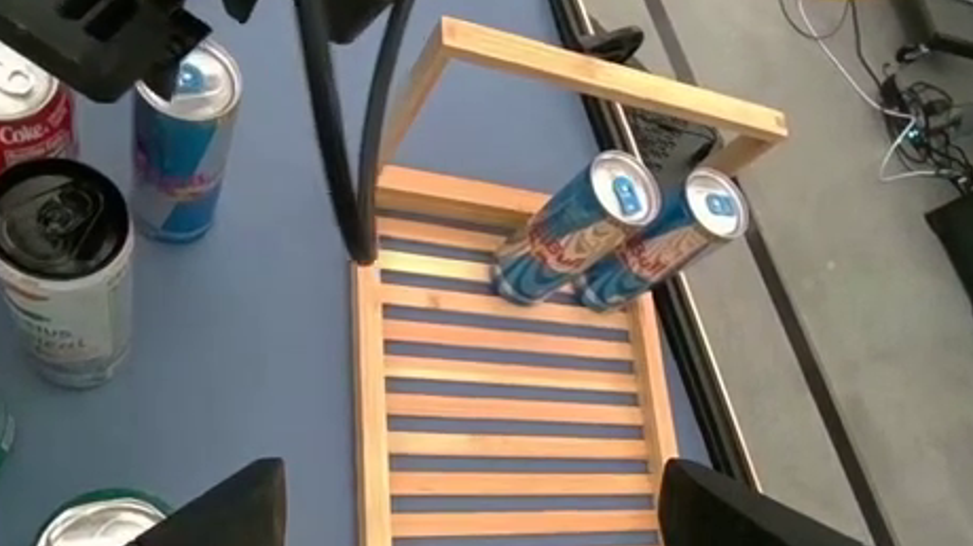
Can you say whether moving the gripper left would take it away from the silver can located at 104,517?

No

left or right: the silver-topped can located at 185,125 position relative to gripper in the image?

left

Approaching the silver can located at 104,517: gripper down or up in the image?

down

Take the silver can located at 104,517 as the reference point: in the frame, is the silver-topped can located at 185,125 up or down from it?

up

